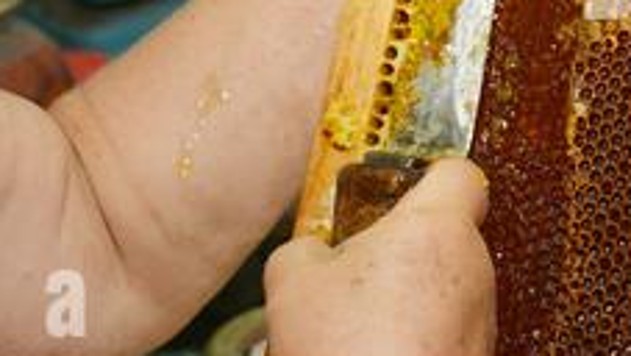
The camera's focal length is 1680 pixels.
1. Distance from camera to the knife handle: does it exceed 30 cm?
Yes.
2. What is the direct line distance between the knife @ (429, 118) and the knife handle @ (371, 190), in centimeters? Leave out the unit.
4.2
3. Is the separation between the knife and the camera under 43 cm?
No.
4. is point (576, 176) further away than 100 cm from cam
No.
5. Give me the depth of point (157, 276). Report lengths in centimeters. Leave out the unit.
89.6
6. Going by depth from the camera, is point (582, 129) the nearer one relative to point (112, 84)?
Yes.
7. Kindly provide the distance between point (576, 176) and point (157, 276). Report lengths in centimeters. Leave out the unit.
29.3
